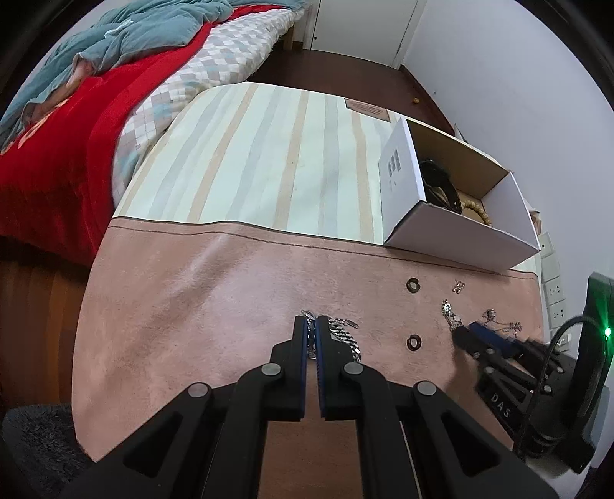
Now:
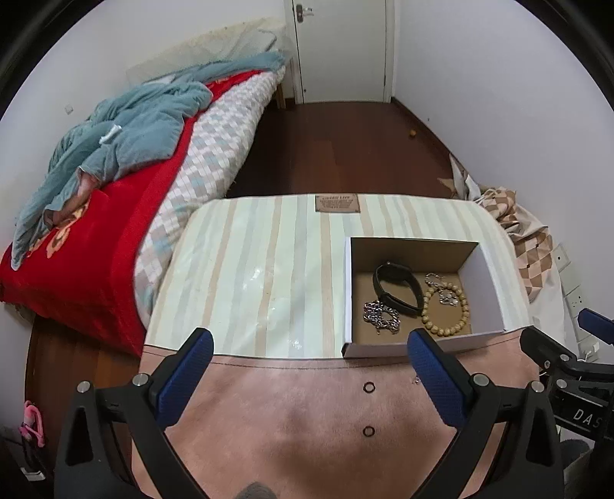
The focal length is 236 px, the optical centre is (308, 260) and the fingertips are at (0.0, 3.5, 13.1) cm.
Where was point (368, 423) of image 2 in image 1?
[413, 331]
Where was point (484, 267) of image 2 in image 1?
[514, 193]
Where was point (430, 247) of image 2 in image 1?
[471, 157]
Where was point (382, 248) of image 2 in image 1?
[428, 142]
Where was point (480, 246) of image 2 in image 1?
[511, 175]
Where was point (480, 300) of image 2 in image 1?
[510, 221]
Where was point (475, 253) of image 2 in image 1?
[505, 181]
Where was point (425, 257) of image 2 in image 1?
[461, 169]
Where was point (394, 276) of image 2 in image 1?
[429, 180]
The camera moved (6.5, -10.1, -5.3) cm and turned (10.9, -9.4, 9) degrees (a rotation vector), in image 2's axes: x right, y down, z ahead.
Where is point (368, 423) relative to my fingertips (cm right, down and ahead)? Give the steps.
In image 1: (413, 331)
Lens distortion: large, but it mostly cancels out here
Corrected for the turn = (413, 331) rotated by (-10.9, 9.4, -9) degrees = (490, 369)
Parallax in x = 490 - 368 = 122 px
Pixels from centre = 490 - 308 = 182 px
Depth = (focal length * move right - pixels from centre * move ahead) / parallax = (236 * 6.5 - 182 * (-5.3)) / 122 = (1534 - (-964.6)) / 122 = 2498.6 / 122 = 20.5 cm
Right of the camera: about 6.5 cm
Down from the camera: about 17.6 cm
From the fingertips = (right, down, depth) - fingertips = (6.5, 17.6, 20.5) - (0.0, 3.5, 13.1) = (6.5, 14.1, 7.4) cm
Is that point where the fingertips would close? no
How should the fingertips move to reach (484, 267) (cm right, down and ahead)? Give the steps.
In image 1: (514, 193)
Lens distortion: too large to triangulate
Depth: about 23.2 cm
Right of the camera: about 21.6 cm
Down from the camera: about 0.9 cm
From the fingertips = (right, down, depth) - fingertips = (21.6, 0.9, 23.2) - (0.0, 3.5, 13.1) = (21.6, -2.6, 10.1) cm
Is that point where the fingertips would close? no
